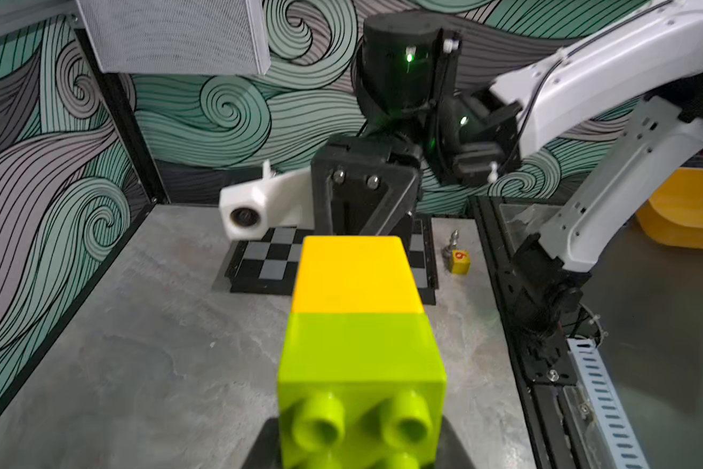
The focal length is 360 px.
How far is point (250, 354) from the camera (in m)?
0.548
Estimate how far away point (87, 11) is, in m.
0.544
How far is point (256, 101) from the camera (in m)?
0.718
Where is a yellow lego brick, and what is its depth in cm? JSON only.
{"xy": [353, 277], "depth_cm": 9.5}
